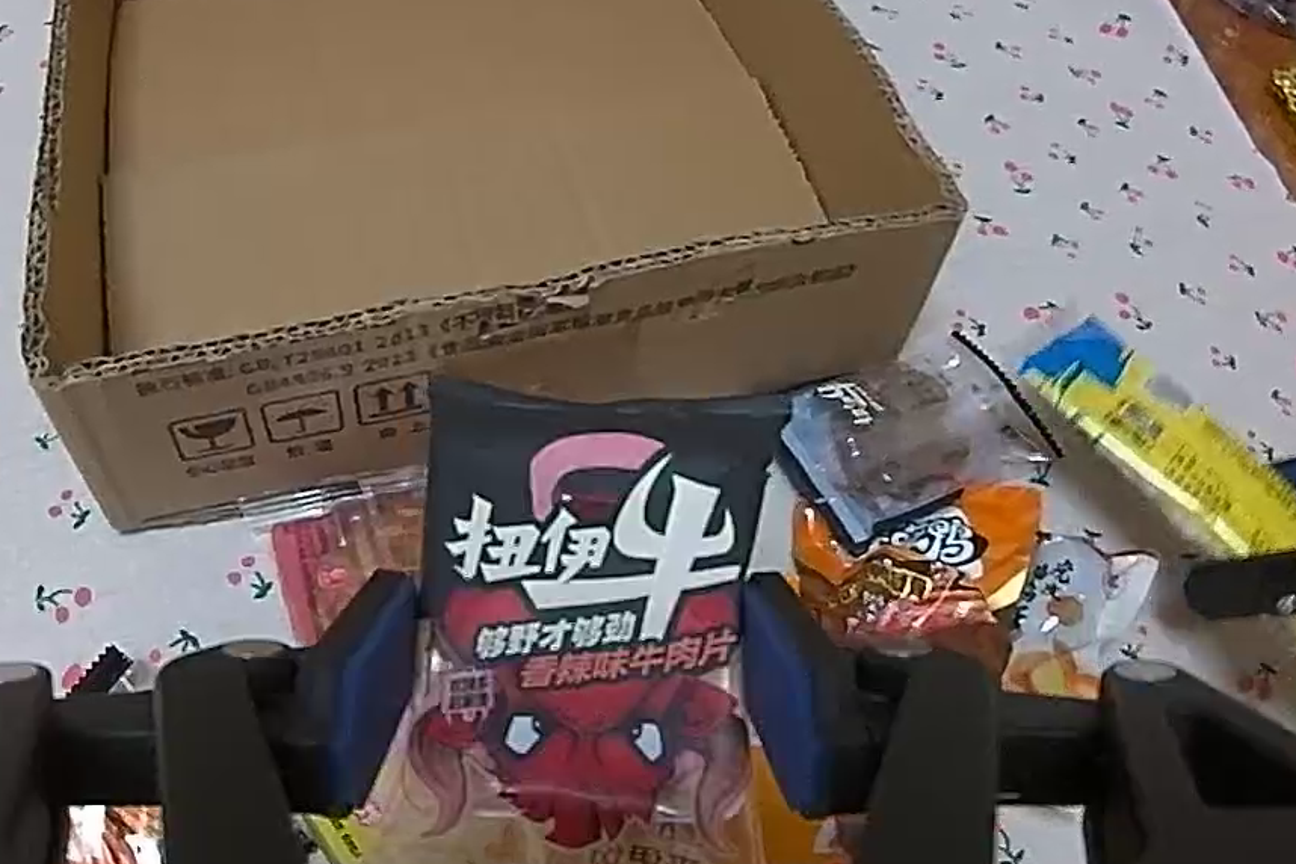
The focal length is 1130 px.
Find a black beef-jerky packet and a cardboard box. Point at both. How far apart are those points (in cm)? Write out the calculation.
Black beef-jerky packet: pixel (589, 540), depth ~ 14.8 cm
Cardboard box: pixel (505, 103), depth ~ 41.2 cm
Difference across the image ~ 11.6 cm
Depth difference = 41.2 - 14.8 = 26.4 cm
Straight-line distance = sqrt(difference across the image**2 + depth difference**2) = sqrt(11.6**2 + 26.4**2) = 28.8 cm
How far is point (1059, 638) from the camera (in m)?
0.293
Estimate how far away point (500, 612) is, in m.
0.145
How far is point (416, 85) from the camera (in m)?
0.414
